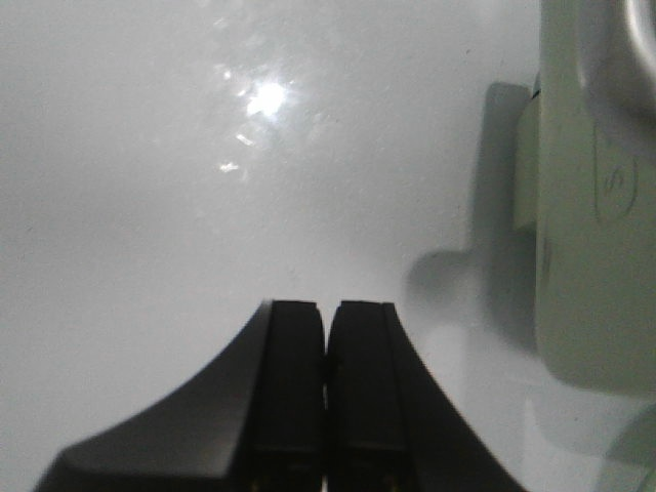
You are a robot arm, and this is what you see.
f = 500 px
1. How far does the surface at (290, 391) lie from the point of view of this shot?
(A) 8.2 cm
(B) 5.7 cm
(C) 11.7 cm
(A) 8.2 cm
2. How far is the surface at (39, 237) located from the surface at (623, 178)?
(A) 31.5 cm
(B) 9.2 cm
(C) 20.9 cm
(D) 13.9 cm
(A) 31.5 cm
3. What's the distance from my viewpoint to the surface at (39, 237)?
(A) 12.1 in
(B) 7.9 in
(A) 12.1 in
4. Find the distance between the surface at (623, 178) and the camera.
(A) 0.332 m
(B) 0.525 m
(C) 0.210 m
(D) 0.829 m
(C) 0.210 m
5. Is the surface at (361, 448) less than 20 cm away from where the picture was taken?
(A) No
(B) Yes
(B) Yes
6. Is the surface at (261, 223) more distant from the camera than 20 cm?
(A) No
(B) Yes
(B) Yes
